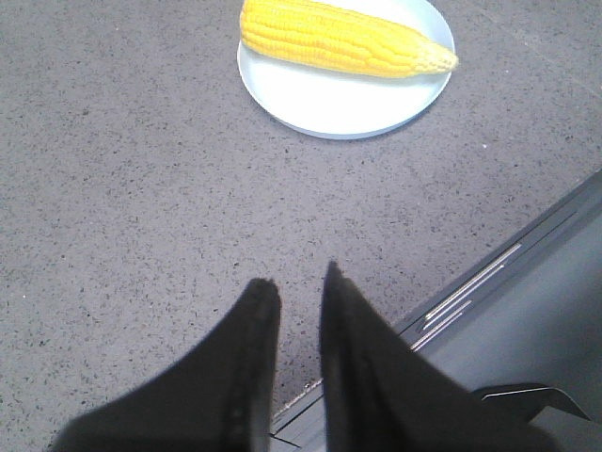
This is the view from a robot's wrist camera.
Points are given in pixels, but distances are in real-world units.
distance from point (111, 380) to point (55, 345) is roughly 0.048 m
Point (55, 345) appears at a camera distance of 0.308 m.
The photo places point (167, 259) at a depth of 0.333 m.
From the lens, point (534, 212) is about 0.332 m away.
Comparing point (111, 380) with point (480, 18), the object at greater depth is point (480, 18).
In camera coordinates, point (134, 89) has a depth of 0.414 m.
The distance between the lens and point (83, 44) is 0.447 m.
